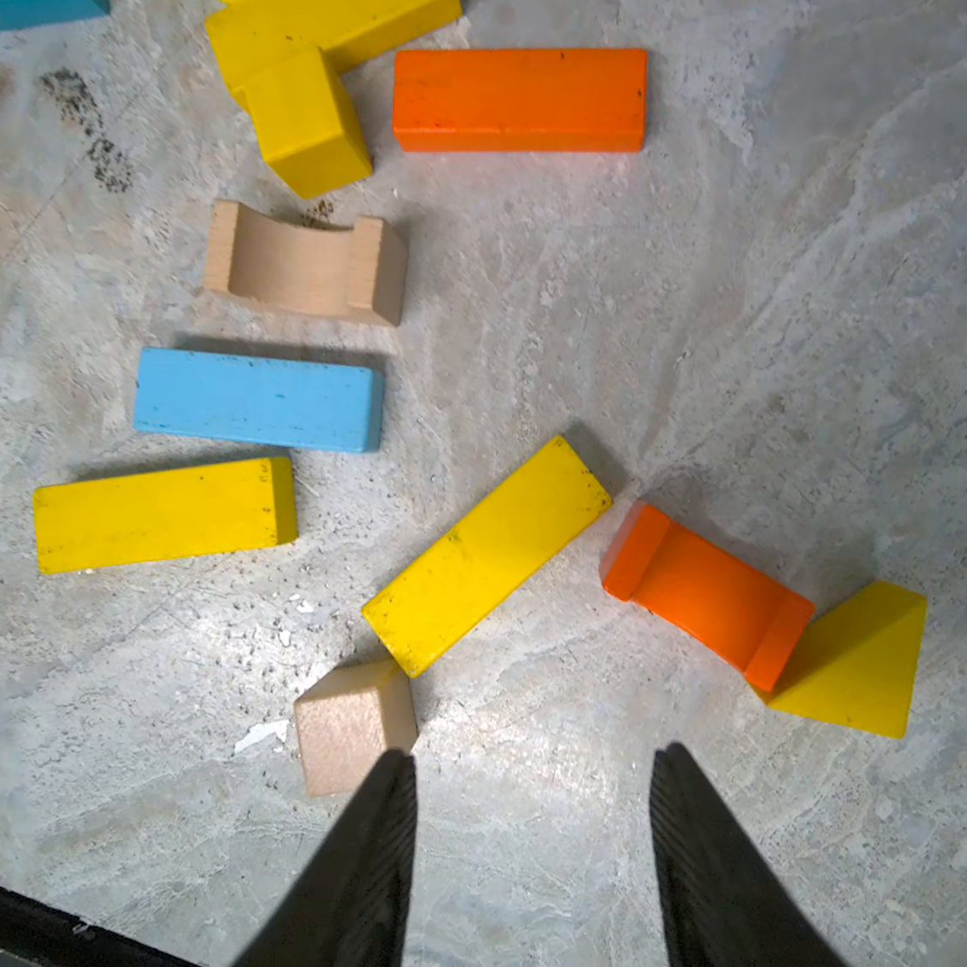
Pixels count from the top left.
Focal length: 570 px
What would you say the width of the long yellow block at (548,500) is? Tell me briefly.
=> That'd be about 2.9cm.
How long is the long yellow block at (548,500) from one end to the other? Tell me briefly.
=> My estimate is 9.0cm.
